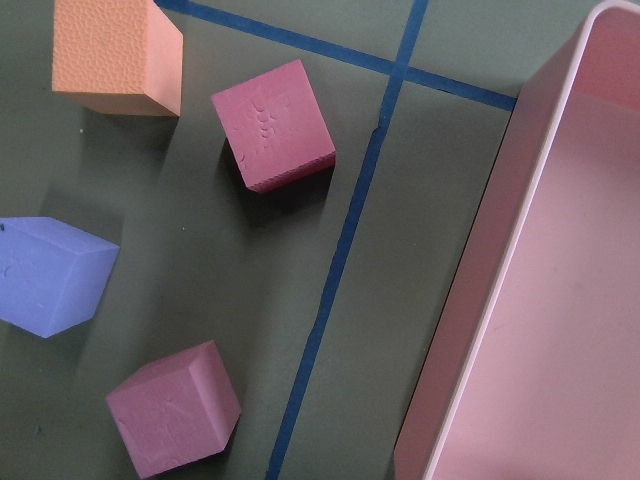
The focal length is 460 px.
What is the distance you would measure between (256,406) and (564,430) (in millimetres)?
231

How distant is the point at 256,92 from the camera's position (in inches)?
11.19

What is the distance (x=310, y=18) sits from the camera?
33.6 cm

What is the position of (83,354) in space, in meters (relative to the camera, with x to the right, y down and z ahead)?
(-0.183, 0.089, 0.356)

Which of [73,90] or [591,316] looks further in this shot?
[591,316]

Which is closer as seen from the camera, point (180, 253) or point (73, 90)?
point (73, 90)

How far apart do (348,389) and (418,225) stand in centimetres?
13.4

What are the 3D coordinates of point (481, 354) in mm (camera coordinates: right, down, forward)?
(119, 86, 343)

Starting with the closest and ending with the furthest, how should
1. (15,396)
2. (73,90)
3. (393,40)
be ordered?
(73,90) → (393,40) → (15,396)

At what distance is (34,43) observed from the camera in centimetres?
34.5

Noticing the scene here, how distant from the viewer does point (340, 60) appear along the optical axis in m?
0.337

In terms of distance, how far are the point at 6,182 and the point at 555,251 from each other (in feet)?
1.359

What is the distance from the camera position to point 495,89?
33.4cm

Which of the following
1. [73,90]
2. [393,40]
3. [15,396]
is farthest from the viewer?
[15,396]

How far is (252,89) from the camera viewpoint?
284 millimetres

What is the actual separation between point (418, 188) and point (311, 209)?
0.080 m

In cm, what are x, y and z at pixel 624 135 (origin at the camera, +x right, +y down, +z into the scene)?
(21.8, -7.4, 33.1)

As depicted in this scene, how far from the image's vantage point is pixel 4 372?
1.178 ft

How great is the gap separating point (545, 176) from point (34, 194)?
1.249ft

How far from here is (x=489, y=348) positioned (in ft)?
1.124

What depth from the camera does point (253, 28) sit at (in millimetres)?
338

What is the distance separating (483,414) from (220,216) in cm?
24.6
